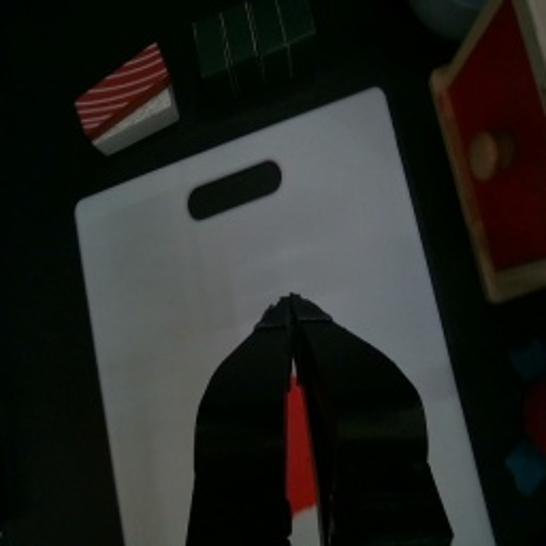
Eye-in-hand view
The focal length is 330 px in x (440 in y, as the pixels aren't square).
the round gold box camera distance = No round gold box in this image.
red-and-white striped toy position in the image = (122,97)
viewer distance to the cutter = No cutter visible.
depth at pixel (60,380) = 275 millimeters.
